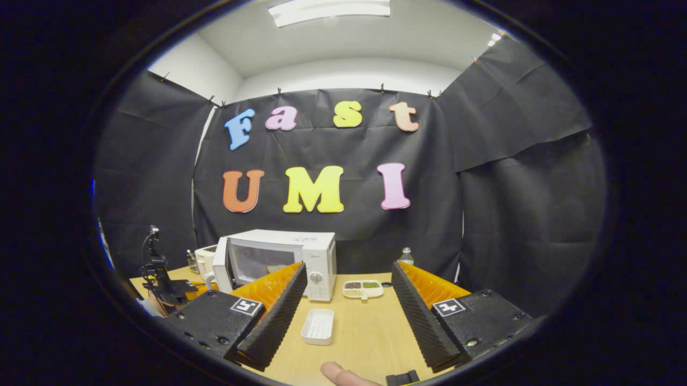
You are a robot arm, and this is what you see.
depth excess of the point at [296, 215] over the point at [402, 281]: 0.854 meters
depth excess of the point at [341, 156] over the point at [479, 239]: 0.317 meters
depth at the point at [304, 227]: 0.957 meters
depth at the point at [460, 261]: 0.798 meters
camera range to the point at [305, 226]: 0.957 meters
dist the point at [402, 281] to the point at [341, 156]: 0.961 meters
